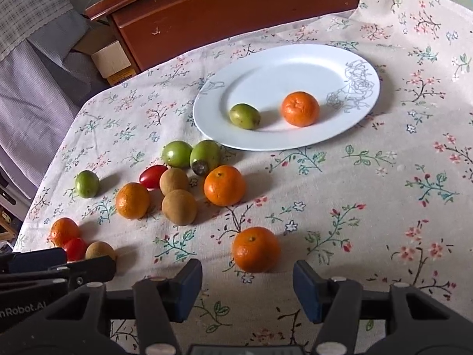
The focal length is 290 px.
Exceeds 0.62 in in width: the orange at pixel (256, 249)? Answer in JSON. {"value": true}
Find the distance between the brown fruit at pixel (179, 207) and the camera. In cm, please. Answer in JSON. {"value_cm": 22}
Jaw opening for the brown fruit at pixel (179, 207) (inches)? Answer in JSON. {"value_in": 1}
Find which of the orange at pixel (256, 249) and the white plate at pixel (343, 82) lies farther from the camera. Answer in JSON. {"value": "white plate"}
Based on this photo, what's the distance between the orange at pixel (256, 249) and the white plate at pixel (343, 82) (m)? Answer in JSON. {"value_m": 0.22}
